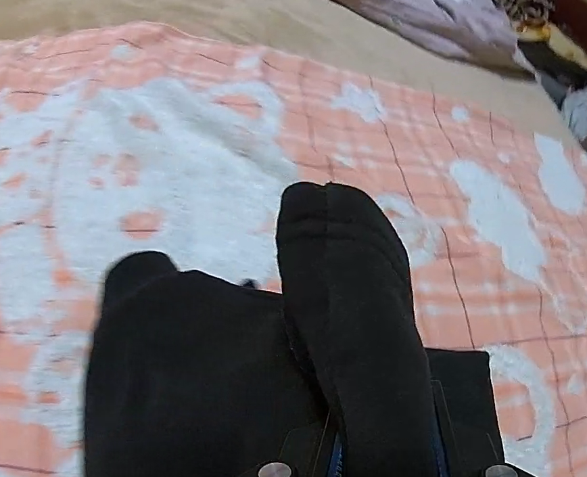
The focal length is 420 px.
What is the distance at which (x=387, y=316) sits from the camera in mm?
116

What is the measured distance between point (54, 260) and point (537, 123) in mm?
623

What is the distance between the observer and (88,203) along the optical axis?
26.2cm

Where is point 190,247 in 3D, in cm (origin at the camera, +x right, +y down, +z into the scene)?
(-6.7, 0.5, 26.3)

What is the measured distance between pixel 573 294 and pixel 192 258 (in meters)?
0.346

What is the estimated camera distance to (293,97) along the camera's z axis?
38.4 cm

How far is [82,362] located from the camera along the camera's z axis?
0.205 m

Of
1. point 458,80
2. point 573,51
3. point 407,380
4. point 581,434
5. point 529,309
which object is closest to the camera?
point 407,380

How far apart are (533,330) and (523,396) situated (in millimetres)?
64

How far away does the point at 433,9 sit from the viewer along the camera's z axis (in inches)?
21.74

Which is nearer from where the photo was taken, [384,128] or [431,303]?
[431,303]

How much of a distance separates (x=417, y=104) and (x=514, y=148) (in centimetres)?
13.8

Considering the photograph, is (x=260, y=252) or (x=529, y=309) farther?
(x=529, y=309)

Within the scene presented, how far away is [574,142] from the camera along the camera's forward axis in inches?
21.51

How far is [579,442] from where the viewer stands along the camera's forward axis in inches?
9.52

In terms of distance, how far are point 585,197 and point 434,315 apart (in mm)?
351

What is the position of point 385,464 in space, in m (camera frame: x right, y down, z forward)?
(0.018, 0.048, 0.078)

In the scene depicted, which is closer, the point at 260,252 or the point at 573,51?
the point at 260,252

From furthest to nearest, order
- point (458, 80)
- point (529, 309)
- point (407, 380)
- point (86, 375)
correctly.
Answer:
1. point (458, 80)
2. point (529, 309)
3. point (86, 375)
4. point (407, 380)

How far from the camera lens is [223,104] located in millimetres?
349

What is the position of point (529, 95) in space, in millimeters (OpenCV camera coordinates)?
(379, -257, 595)

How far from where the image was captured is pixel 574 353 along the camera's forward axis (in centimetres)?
29.3

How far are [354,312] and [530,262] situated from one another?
0.303 metres
